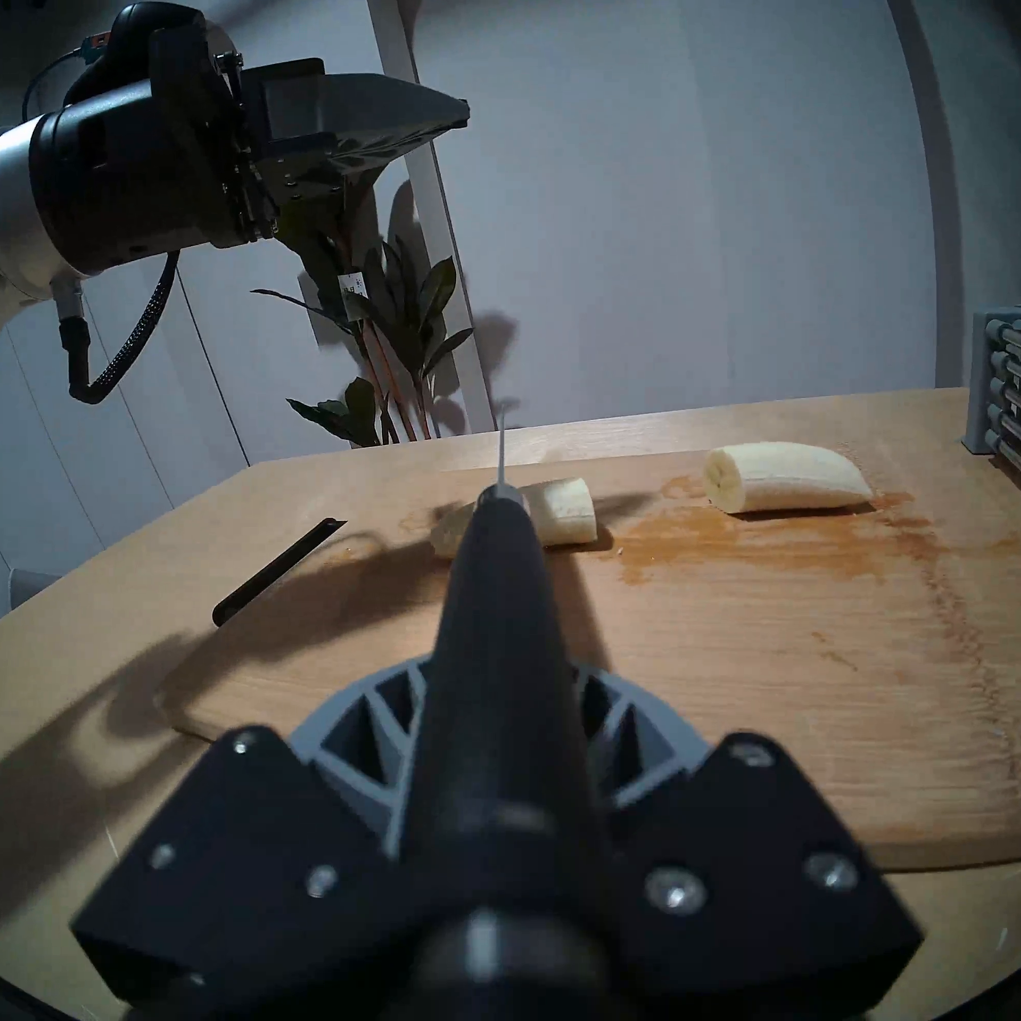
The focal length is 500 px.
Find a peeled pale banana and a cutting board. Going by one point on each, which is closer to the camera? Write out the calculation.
Peeled pale banana: at (749, 476), depth: about 22.3 cm
Cutting board: at (928, 647), depth: about 13.9 cm
Depths: 13.9 < 22.3
Answer: cutting board
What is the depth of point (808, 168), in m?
1.006
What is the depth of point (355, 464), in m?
0.564
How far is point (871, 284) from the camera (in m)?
1.067
